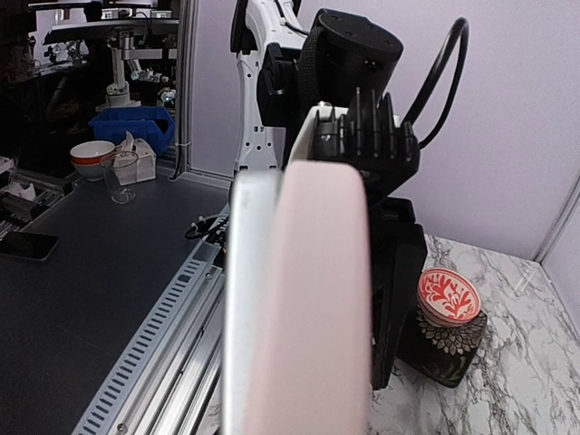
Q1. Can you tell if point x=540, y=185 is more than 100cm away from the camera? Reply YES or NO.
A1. NO

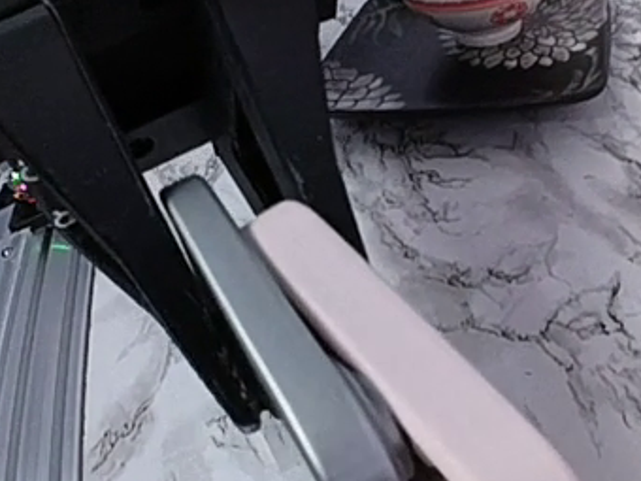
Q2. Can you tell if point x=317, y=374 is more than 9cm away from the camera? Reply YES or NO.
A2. NO

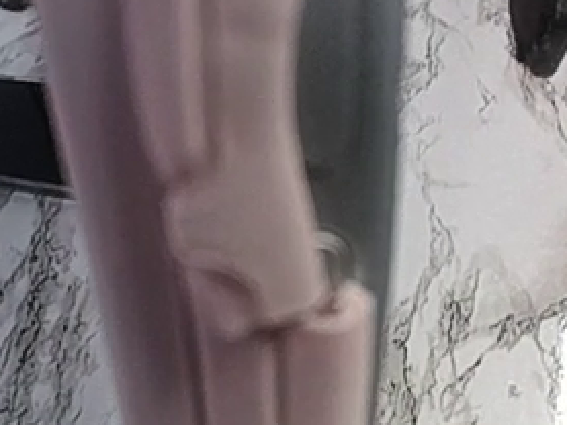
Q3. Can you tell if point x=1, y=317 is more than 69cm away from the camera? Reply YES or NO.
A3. NO

